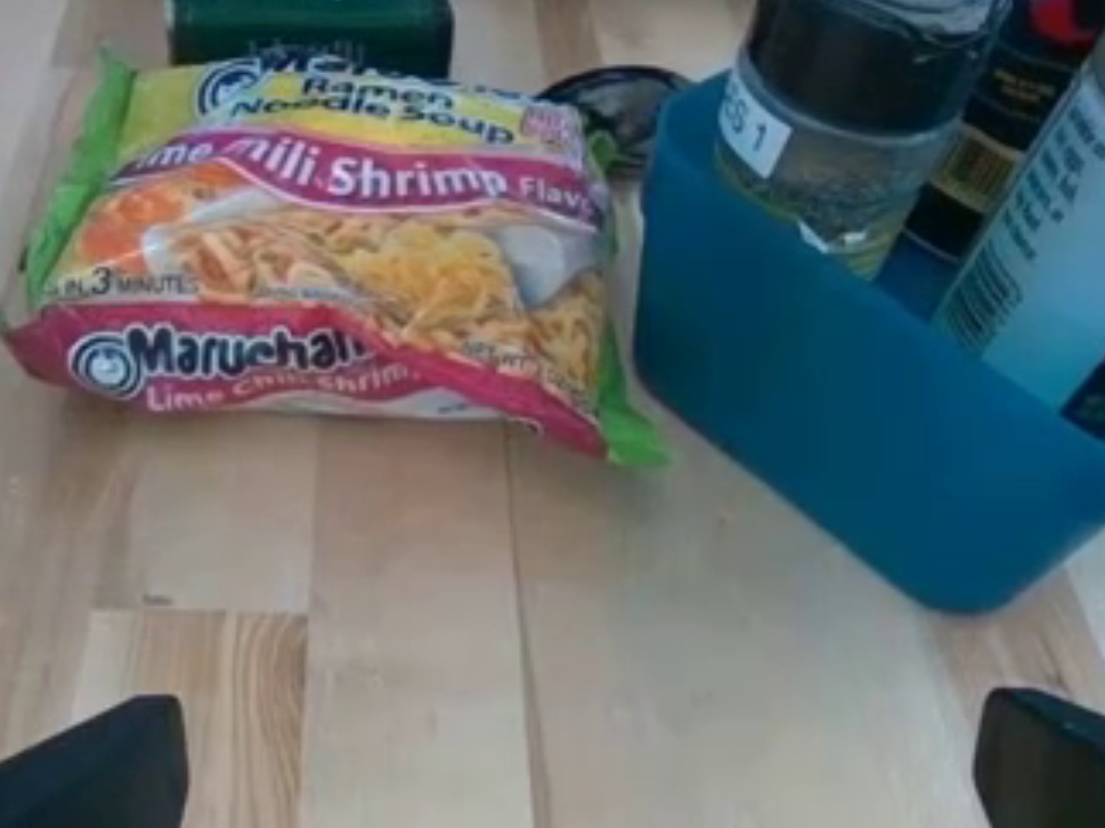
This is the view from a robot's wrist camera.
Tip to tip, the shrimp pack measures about 13 cm.
